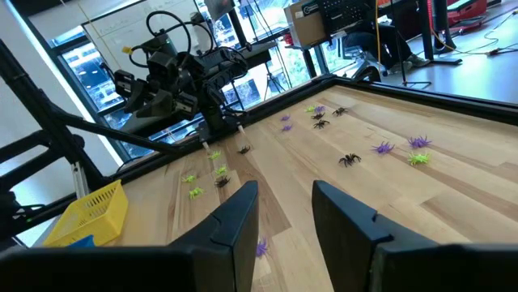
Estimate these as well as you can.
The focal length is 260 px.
Must the end effector translate rightward to align with the black spider at 348,159? Reply YES or NO. YES.
500 millimeters forward along the gripper axis — would that still leave it short of the black spider at 348,159? Reply YES or NO. NO.
